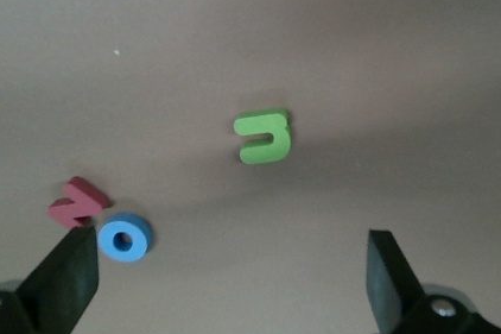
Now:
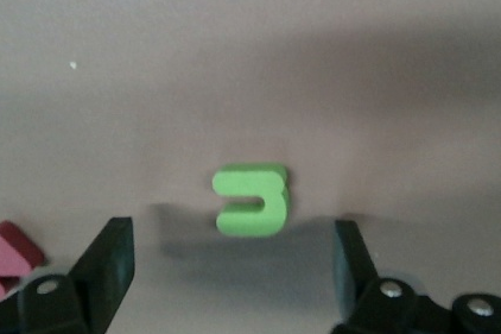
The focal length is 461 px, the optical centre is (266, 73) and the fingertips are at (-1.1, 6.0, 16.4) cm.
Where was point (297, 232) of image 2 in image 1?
[300, 155]
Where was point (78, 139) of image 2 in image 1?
[126, 107]
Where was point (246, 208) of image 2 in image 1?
[260, 142]
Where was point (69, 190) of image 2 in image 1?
[123, 147]
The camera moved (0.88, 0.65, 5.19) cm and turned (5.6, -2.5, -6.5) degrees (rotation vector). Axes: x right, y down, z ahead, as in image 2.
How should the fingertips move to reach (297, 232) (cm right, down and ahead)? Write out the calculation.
In image 1: (300, 155)
Lens distortion: small
Without the rotation = (300, 155) rotated by (-5.6, 2.5, 6.5) degrees = (309, 207)
Parallax in y = 207 - 232 = -25 px
Pixels from centre = 207 - 73 = 134 px
Depth = (focal length * move down - pixels from centre * move ahead) / parallax = (461 * 0.65 - 134 * 5.19) / (-25) = (299.65 - 695.46) / (-25) = -395.81 / (-25) = 15.8 cm
Right of the camera = (x - centre x) * depth / focal length = (297 - 266) * 15.8 / 461 = 1.1 cm
Down from the camera = (y - centre y) * depth / focal length = (232 - 73) * 15.8 / 461 = 5.4 cm
Offset = (right, down, depth) - fingertips = (1.1, 5.4, 15.8) - (-1.1, 6.0, 16.4) = (2.2, -0.6, -0.6) cm
Between the fingers? maybe
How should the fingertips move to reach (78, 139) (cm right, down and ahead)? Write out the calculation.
In image 1: (126, 107)
Lens distortion: small
Without the rotation = (126, 107) rotated by (-5.6, 2.5, 6.5) degrees = (141, 137)
Parallax in x = 141 - 78 = 63 px
Pixels from centre = 141 - 266 = -125 px
Depth = (focal length * move right - pixels from centre * move ahead) / parallax = (461 * 0.88 - (-125) * 5.19) / 63 = (405.68 - (-648.75)) / 63 = 1054.43 / 63 = 16.7 cm
Right of the camera = (x - centre x) * depth / focal length = (78 - 266) * 16.7 / 461 = -6.8 cm
Down from the camera = (y - centre y) * depth / focal length = (139 - 73) * 16.7 / 461 = 2.4 cm
Offset = (right, down, depth) - fingertips = (-6.8, 2.4, 16.7) - (-1.1, 6.0, 16.4) = (-5.7, -3.6, 0.3) cm
Between the fingers? no
